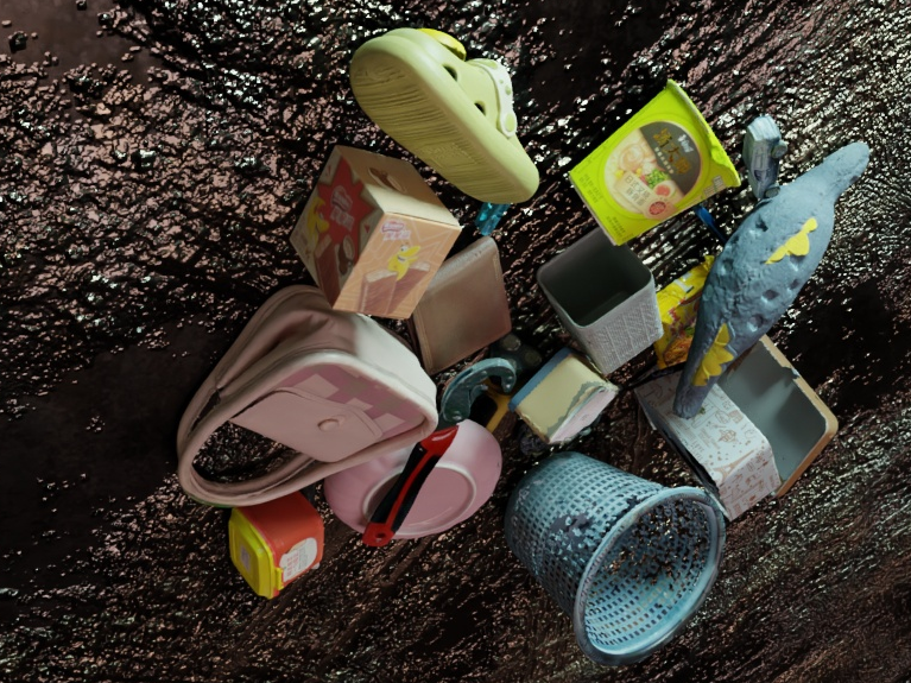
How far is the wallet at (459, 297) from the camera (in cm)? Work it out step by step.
Edges: (411, 331), (504, 281)
Actual span ≈ 10.0 cm
Span in pixels = √((504 − 411)² + (331 − 281)²) = 106 px
Focal length ≈ 1090 px
Distance = focal length × actual span / span in pixels = 1090 × 10.0 / 106 = 102.8 cm
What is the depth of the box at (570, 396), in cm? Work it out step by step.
Edges: (592, 367), (532, 431)
Actual span ≈ 9.1 cm
Span in pixels = √((592 − 532)² + (431 − 367)²) = 88 px
Distance = focal length × actual span / span in pixels = 1090 × 9.1 / 88 = 112.7 cm
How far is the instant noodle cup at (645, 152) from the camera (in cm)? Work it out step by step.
Edges: (589, 209), (710, 127)
Actual span ≈ 13.0 cm
Span in pixels = √((710 − 589)² + (209 − 127)²) = 146 px
Distance = focal length × actual span / span in pixels = 1090 × 13.0 / 146 = 97.1 cm
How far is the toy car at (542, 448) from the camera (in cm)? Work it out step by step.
Edges: (518, 434), (593, 430)
Actual span ≈ 8.6 cm
Span in pixels = √((593 − 518)² + (434 − 430)²) = 75 px
Distance = focal length × actual span / span in pixels = 1090 × 8.6 / 75 = 125.0 cm
